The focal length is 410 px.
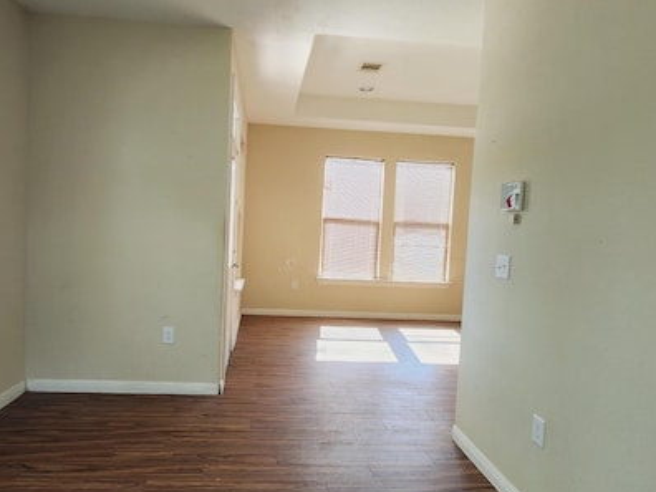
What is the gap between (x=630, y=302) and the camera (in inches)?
57.4

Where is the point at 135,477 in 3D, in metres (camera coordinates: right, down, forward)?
(-0.93, 1.11, 1.89)

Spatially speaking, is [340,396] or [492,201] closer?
[492,201]

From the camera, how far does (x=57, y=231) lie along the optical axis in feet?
8.76

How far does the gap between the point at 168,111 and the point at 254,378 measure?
212cm

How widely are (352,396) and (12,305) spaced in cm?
242

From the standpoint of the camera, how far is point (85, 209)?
269 cm

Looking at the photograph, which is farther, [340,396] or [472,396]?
[340,396]

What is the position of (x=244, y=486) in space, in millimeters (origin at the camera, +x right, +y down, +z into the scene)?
(-404, 1134, 1912)

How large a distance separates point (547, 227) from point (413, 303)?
166 inches

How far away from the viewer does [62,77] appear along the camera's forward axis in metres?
2.63

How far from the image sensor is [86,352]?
2.76 meters

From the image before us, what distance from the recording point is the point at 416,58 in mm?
3781

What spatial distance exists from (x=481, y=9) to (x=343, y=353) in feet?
9.97

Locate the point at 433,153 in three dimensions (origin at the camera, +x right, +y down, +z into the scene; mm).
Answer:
(1397, -1265, 5836)

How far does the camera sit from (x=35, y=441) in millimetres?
2106

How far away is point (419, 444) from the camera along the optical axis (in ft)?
8.03

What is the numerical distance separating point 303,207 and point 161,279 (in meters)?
3.10

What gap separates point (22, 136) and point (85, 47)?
2.39ft

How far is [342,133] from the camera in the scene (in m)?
5.66

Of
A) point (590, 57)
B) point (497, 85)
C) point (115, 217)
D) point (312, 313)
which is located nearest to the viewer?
point (590, 57)

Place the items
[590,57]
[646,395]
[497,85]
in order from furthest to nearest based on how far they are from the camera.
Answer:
[497,85] > [590,57] > [646,395]

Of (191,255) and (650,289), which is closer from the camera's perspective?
(650,289)
